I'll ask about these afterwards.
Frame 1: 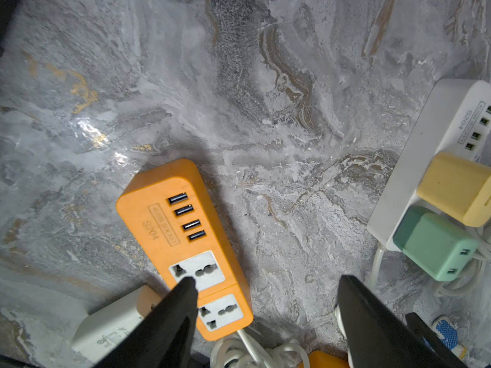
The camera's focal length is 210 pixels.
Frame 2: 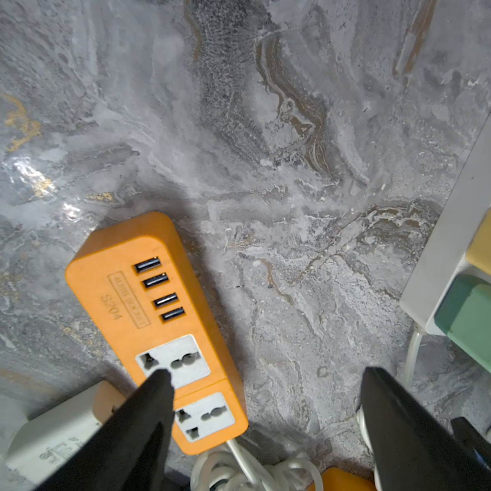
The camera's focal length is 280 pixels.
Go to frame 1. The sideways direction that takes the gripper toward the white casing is left.
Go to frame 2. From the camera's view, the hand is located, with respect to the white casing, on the right.
